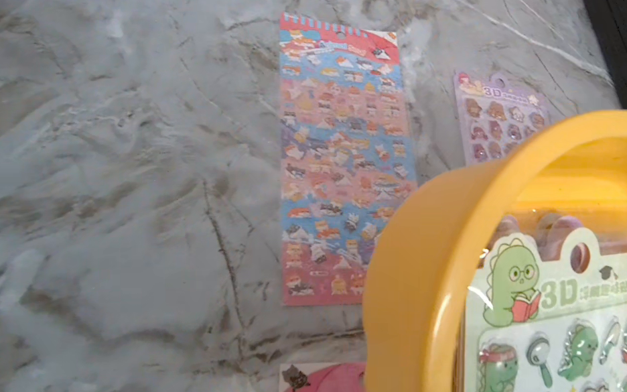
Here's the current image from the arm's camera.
Less than 10 cm from the camera: is that where the spot at pixel x=452, y=296 is? Reply YES or NO.
YES.
Give me the depth of the spot at pixel x=128, y=97. Report lengths in centimetres. Digits only.
31.4
Checking: how far is the spot at pixel x=290, y=135 from my camera right now? Report lengths in centimetres. Digits only.
31.8
I'd like to know which is nearer the camera: the spot at pixel x=0, y=47 or the spot at pixel x=455, y=42.
spot at pixel x=0, y=47
What depth would a depth sensor at the camera report for the spot at pixel x=203, y=256? Report lengths in centimetres. Digits only.
27.5
How far is the spot at pixel x=452, y=296 to the spot at pixel x=455, y=42? Report lengths in centimetres. Digits only.
36.2
What distance separates the spot at pixel x=212, y=349 from the camera? Report lengths in centimetres. Digits only.
25.3
